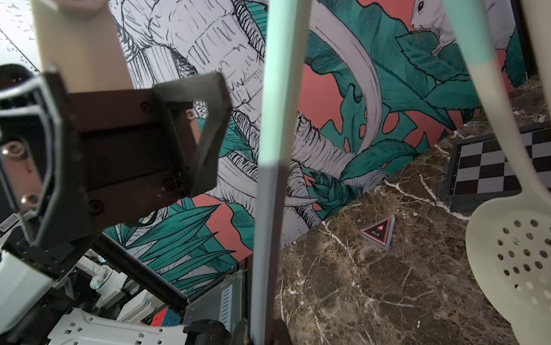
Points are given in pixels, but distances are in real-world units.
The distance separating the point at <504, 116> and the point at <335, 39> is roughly 41.7 centimeters.
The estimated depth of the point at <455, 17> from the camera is 12.6 centimeters.
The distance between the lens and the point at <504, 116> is 14.7 centimeters.
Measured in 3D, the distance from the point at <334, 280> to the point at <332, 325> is 7.7 centimeters.
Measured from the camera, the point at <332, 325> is 39.9 centimeters away.
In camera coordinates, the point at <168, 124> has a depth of 14.7 centimeters.
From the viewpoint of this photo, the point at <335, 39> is 50.7 centimeters away.
